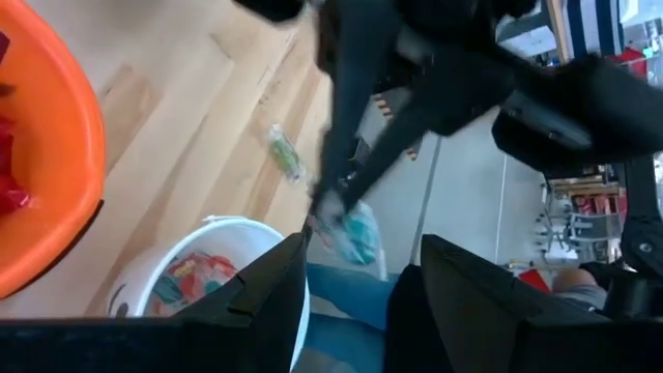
fingertips to the orange plastic pumpkin bucket at (x=52, y=107) (inches): left: 6.6, up: 1.4, forward: 3.6
